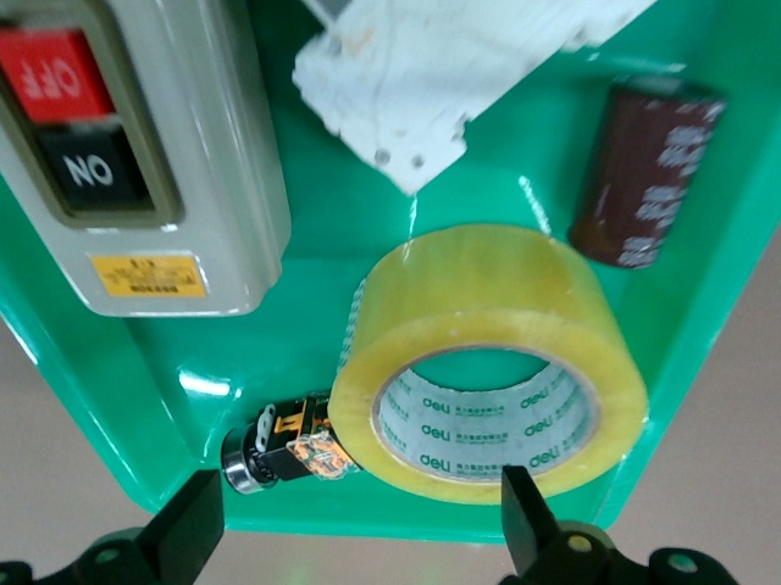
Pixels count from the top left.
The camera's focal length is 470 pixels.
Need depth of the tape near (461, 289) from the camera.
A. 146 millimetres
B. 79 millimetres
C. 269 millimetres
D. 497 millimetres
A
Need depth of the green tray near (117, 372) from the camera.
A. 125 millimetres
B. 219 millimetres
B
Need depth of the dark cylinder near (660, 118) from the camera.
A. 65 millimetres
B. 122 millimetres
B
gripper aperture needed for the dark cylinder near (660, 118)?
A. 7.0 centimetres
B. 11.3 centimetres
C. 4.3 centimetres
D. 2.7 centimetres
D
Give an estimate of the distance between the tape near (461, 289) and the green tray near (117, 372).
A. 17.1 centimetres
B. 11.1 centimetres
A
